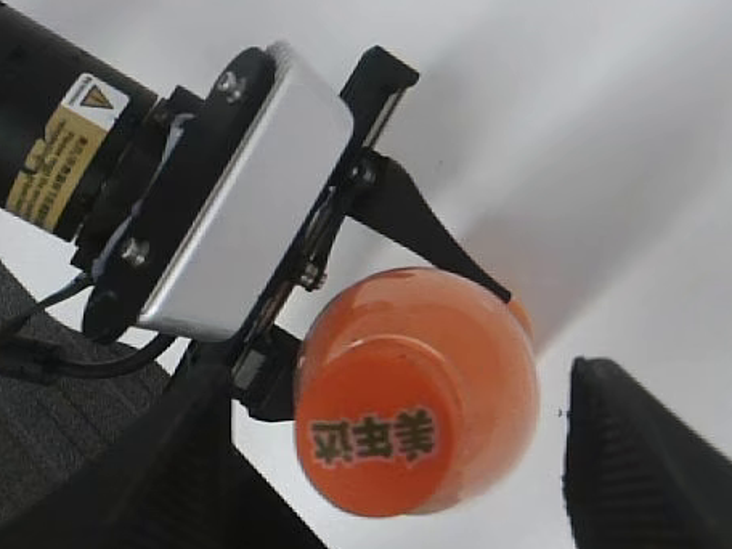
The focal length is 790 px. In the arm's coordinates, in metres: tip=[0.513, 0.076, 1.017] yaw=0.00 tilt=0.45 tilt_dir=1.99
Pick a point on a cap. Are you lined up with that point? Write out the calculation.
Cap: pixel (374, 442)
Where the gripper would land: (416, 406)
Error right in the picture ~ -0.007 m
Error up in the picture ~ -0.006 m
Picture right, in the arm's axes = (cos(yaw), sin(yaw)) = (cos(0.00), sin(0.00)) = (1.000, 0.000)
Picture up, in the arm's axes = (-sin(yaw), cos(yaw)) = (0.000, 1.000)
Move = error right * picture right + error up * picture up = -0.007 * (1.000, 0.000) + (-0.006) * (0.000, 1.000) = (-0.007, -0.006) m
Goal = tip + move = (0.513, 0.076) + (-0.007, -0.006) = (0.506, 0.070) m
Distance to move = sqrt((-0.007)**2 + (-0.006)**2) = 0.009 m
Lined up (within 0.02 m)? 0.009 < 0.02, so yes
